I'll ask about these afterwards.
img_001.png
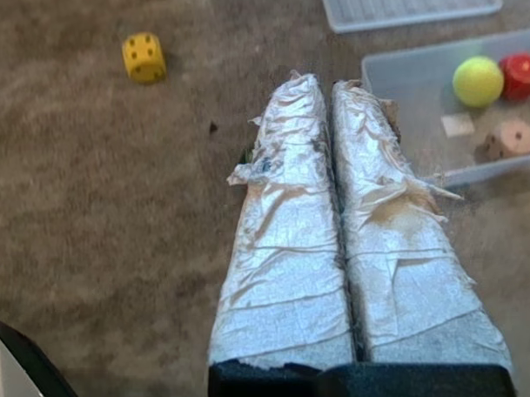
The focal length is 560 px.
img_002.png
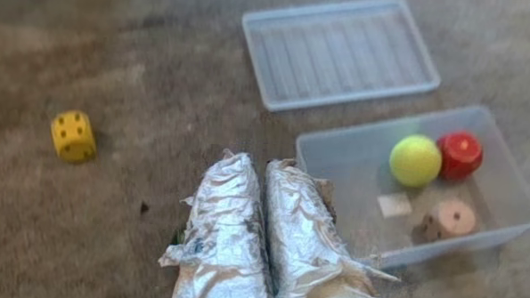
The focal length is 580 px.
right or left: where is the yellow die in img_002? Left.
